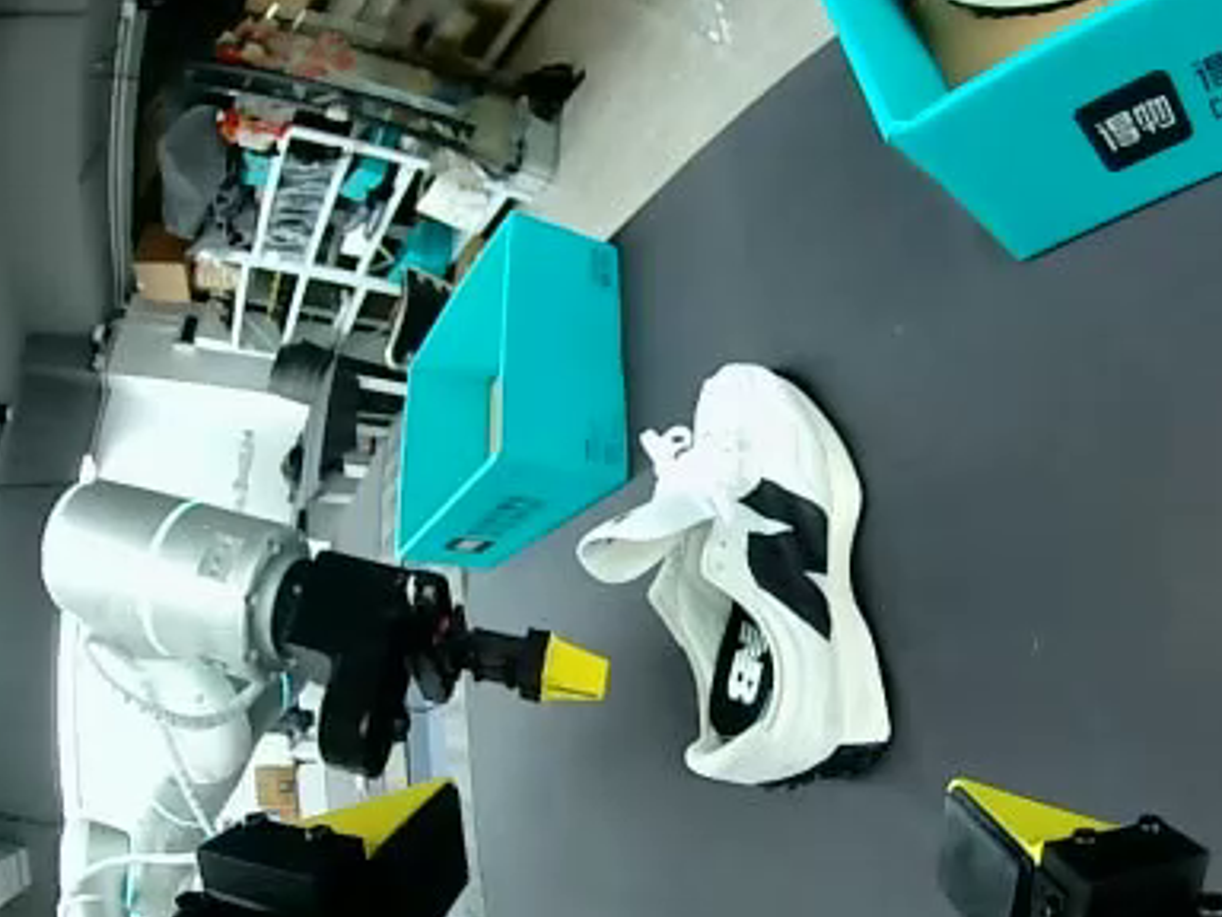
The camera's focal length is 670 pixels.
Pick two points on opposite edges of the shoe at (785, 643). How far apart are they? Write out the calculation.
Physical size ~ 25.5 cm
Opposite edges: (672, 429), (851, 766)
Size in pixels = sqrt((851 - 672)**2 + (766 - 429)**2) = 382 px
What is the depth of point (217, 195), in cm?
243.8
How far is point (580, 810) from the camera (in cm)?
67.1
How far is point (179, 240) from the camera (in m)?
3.098
